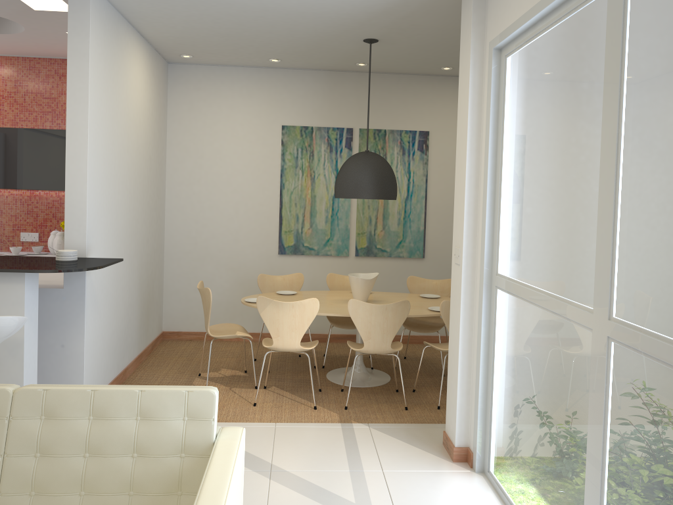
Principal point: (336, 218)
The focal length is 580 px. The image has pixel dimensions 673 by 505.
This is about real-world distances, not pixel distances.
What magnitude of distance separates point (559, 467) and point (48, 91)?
6.35 metres

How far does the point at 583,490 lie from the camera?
2438 millimetres

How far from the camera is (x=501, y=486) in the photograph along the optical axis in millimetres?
3388

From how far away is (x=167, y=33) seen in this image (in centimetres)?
547

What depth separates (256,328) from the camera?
683cm

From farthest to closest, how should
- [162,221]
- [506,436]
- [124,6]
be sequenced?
[162,221] > [124,6] > [506,436]

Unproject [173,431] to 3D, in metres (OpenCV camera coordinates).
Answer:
(-0.63, 0.83, 2.26)

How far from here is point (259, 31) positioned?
5304 mm

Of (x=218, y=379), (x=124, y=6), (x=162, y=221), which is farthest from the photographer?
(x=162, y=221)

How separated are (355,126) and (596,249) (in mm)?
4687

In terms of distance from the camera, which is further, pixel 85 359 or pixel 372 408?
pixel 372 408

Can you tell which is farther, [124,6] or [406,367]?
[406,367]

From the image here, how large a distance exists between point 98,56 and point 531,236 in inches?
133

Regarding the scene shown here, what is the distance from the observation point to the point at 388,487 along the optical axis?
3.45m

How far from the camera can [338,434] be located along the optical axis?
4188mm

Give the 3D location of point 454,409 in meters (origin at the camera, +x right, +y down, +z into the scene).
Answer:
(0.78, 1.27, 3.86)

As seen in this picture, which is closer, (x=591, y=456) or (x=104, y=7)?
(x=591, y=456)

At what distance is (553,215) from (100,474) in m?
2.26

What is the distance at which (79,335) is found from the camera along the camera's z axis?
14.0 feet

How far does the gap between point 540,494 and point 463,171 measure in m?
1.92

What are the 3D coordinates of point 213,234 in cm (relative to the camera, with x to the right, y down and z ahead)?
(-143, 19, 676)

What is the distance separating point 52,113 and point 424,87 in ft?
14.1

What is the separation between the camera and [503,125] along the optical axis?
3.53m
